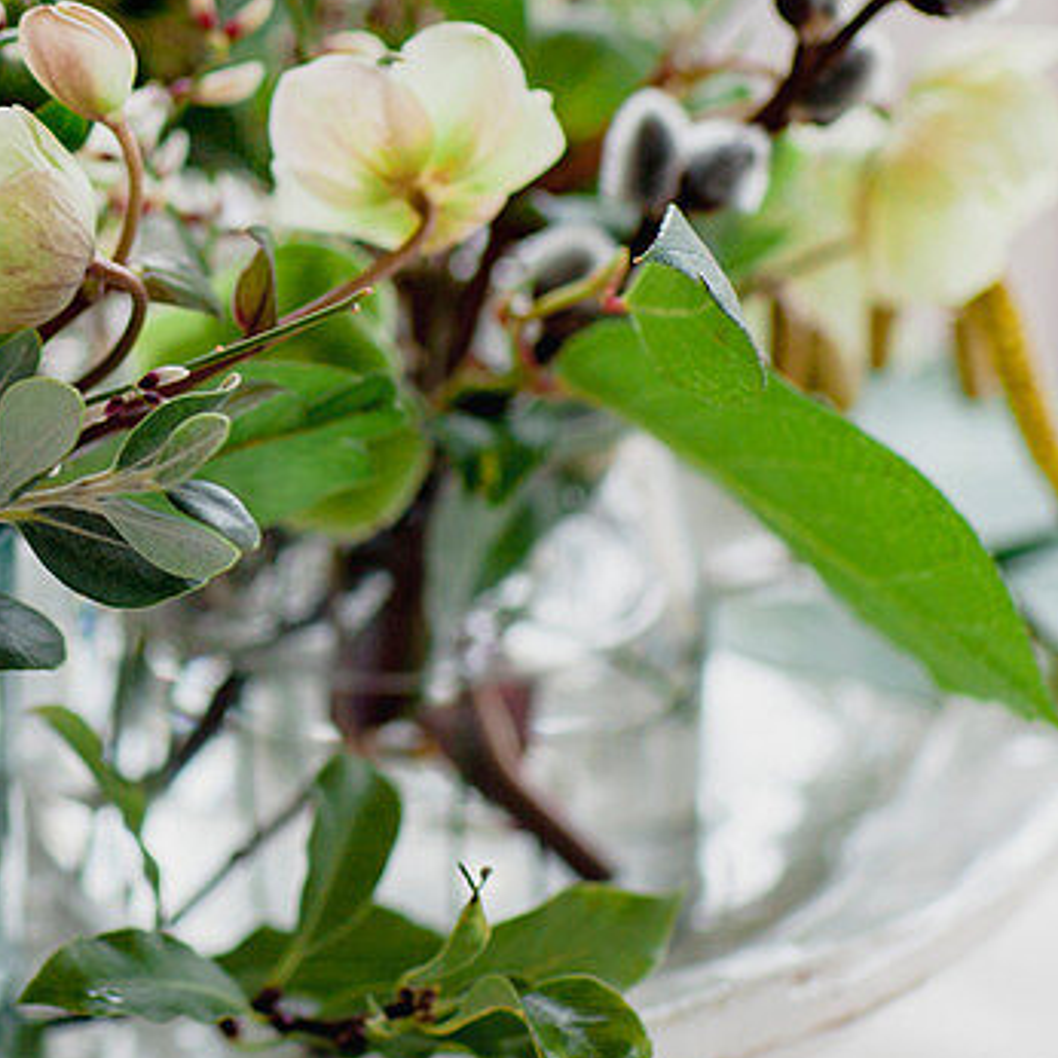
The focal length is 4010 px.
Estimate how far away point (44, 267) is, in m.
0.428
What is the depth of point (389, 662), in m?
0.528
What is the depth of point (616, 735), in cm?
54.2
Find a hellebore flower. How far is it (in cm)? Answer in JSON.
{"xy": [928, 184], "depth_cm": 51.2}
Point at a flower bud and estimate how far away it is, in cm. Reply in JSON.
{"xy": [13, 233], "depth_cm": 42.6}
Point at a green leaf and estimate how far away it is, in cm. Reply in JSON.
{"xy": [805, 475], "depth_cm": 46.5}
